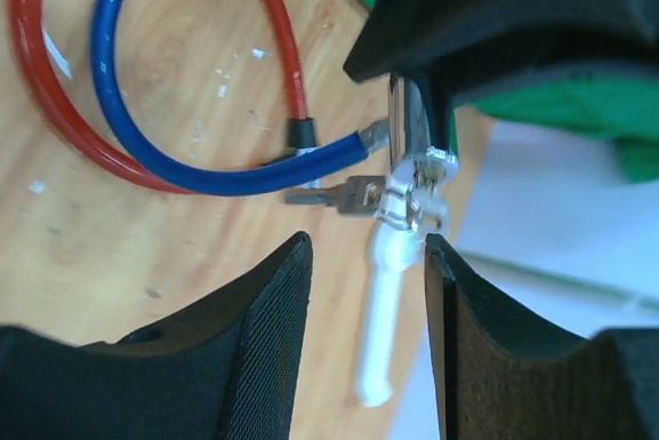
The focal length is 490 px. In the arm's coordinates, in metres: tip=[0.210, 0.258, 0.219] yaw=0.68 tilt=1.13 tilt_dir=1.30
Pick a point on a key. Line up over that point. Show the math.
Key: pixel (354, 196)
Going straight down, the gripper lands at: (34, 157)
Error right in the image: about 0.025 m
Error up in the image: about 0.004 m
Image right, in the arm's axes = (cos(yaw), sin(yaw)) = (cos(0.68), sin(0.68)) = (0.778, 0.629)
Image up, in the arm's axes = (-sin(yaw), cos(yaw)) = (-0.629, 0.778)
Move = error right * image right + error up * image up = 0.025 * (0.778, 0.629) + 0.004 * (-0.629, 0.778) = (0.017, 0.019) m
New position = tip + move = (0.210, 0.258) + (0.017, 0.019) = (0.227, 0.277) m
Distance to move = sqrt(0.017^2 + 0.019^2) = 0.025 m
Lined up before moving (within 0.02 m)? 0.025 >= 0.02, so no
